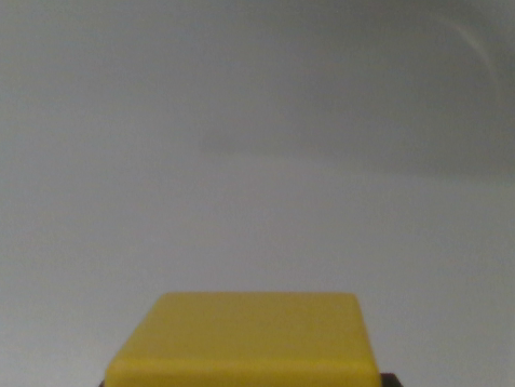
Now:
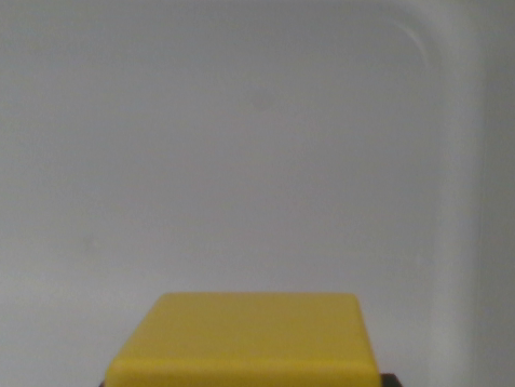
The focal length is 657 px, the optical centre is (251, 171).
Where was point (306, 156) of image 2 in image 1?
[286, 236]
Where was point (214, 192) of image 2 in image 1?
[131, 294]
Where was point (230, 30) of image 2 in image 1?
[158, 19]
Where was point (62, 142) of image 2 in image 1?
out of view
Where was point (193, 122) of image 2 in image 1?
[96, 175]
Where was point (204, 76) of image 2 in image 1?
[114, 97]
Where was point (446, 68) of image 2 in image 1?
out of view
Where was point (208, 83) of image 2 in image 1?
[122, 110]
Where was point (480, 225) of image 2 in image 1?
out of view
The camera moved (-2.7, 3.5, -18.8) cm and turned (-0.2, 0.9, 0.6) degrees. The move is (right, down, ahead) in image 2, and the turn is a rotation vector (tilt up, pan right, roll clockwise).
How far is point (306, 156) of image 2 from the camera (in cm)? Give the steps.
Same point in image 1: (286, 236)
Lens distortion: small
With the camera's turn undone = (286, 236) rotated by (0.2, -0.9, -0.6) degrees = (276, 233)
Disparity in y = 233 - 156 = 77 px
Pixels from centre = 233 - 171 = 62 px
Depth = (focal length · move down - pixels from centre · move ahead) / disparity = (657 · 3.5 - 62 · (-18.8)) / 77 = (2299.5 - (-1165.6)) / 77 = 3465.1 / 77 = 45.0 cm
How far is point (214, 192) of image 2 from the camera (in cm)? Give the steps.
Same point in image 1: (131, 294)
Lens distortion: small
With the camera's turn undone = (131, 294) rotated by (0.2, -0.9, -0.6) degrees = (122, 293)
Disparity in y = 293 - 192 = 101 px
Pixels from centre = 293 - 171 = 122 px
Depth = (focal length · move down - pixels from centre · move ahead) / disparity = (657 · 3.5 - 122 · (-18.8)) / 101 = (2299.5 - (-2293.6)) / 101 = 4593.1 / 101 = 45.5 cm
